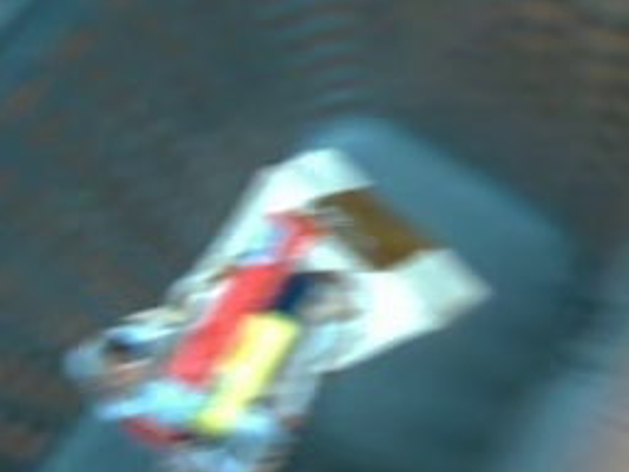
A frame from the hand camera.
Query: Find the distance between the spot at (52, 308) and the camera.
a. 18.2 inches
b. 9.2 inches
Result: a
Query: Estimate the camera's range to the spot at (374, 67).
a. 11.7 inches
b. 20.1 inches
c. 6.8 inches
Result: b
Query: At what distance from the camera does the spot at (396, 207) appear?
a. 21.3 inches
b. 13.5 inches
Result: a
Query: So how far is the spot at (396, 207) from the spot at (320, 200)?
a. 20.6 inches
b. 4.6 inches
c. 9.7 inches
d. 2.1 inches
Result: d
